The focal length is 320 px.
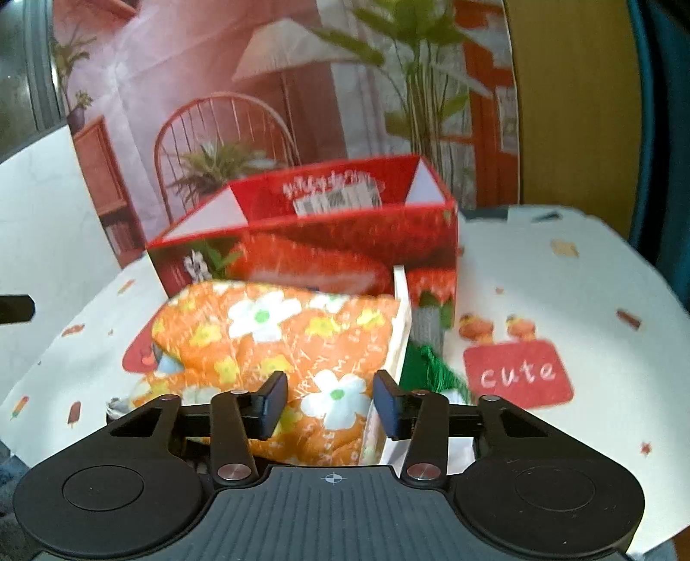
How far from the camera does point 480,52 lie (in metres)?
0.447

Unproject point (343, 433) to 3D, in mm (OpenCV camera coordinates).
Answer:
(6, 59, 137)

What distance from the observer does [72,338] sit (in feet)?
1.390

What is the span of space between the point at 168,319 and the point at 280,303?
0.094 metres

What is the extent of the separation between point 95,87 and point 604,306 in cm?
119.7

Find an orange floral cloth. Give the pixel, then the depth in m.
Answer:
(276, 328), 0.199 m

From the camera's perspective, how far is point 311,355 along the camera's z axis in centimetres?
16.9

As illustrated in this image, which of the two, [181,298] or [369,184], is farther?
[369,184]

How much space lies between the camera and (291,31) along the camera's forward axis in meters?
0.491

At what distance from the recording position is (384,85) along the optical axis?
54.1 centimetres

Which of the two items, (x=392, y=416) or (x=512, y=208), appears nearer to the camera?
(x=392, y=416)

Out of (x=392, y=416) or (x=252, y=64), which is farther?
(x=252, y=64)

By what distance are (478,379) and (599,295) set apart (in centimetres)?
20.9

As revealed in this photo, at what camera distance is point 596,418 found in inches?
6.86

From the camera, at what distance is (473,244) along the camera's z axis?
1.394ft

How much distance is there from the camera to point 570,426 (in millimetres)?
179

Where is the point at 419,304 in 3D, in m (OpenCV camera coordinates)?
(0.081, 0.003, 0.283)

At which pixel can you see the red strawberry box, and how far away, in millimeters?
(328, 255), 268 millimeters

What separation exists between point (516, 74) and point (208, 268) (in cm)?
67.9
